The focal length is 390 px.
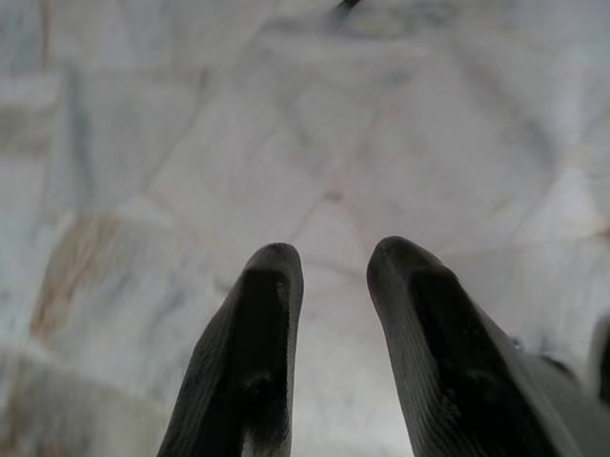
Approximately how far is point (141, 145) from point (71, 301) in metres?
0.35

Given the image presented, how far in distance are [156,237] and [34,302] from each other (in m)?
0.30

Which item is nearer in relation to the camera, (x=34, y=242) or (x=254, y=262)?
(x=254, y=262)

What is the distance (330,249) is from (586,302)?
1.315ft

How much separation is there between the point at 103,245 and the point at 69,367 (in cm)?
25.7

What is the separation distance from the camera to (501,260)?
620 mm

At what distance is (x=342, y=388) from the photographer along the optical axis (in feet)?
2.02

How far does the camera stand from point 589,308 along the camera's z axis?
22.88 inches

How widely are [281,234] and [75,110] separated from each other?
56.0cm

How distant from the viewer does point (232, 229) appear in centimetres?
74.7

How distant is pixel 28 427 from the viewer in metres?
0.79

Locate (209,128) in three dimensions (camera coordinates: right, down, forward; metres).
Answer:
(-0.206, -0.206, 0.803)

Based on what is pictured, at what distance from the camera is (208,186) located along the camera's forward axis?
78.5 centimetres

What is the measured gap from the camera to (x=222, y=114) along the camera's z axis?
0.80 metres

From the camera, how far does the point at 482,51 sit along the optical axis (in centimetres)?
78.5

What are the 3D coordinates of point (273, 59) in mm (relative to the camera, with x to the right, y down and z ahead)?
(-73, -349, 804)

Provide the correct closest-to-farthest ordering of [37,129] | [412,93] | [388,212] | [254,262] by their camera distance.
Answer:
[254,262] → [388,212] → [412,93] → [37,129]

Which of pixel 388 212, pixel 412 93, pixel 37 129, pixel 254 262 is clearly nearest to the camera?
pixel 254 262

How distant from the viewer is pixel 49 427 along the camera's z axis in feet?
2.56

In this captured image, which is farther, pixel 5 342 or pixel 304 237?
pixel 5 342

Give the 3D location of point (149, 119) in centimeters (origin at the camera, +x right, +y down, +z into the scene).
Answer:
(-34.0, -23.0, 82.4)

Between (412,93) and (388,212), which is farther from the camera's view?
(412,93)

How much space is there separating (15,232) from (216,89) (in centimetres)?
54.0
